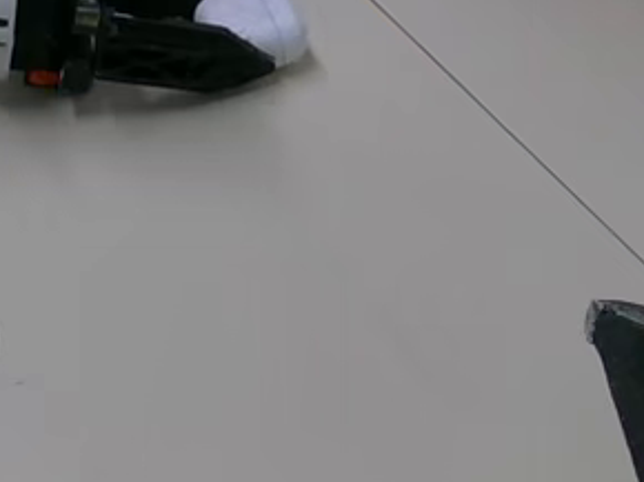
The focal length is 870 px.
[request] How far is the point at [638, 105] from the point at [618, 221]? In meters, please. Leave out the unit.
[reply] 0.079
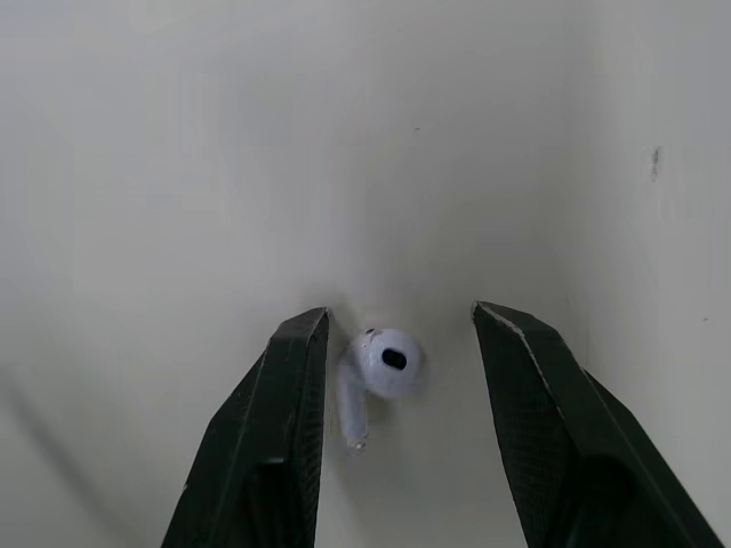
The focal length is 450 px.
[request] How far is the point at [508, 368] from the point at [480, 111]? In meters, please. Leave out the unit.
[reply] 0.051
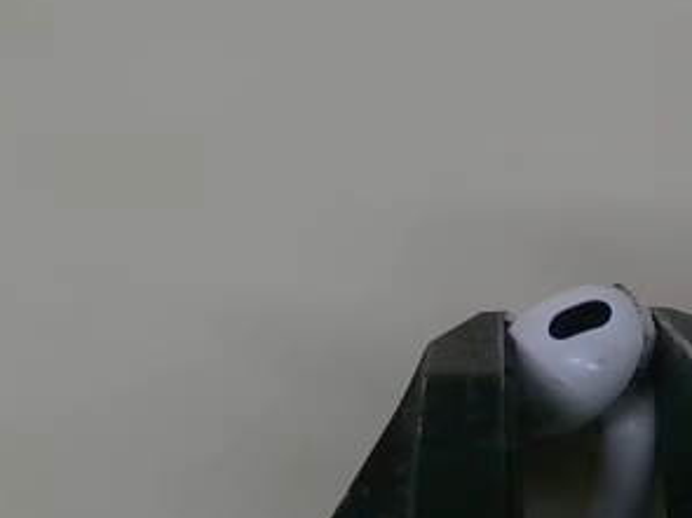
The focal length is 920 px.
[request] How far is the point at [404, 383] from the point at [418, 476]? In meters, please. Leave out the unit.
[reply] 0.030
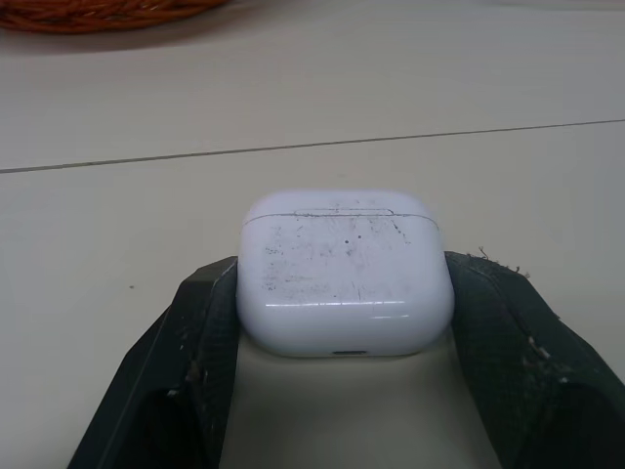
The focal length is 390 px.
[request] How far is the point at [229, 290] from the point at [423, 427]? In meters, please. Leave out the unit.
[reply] 0.051
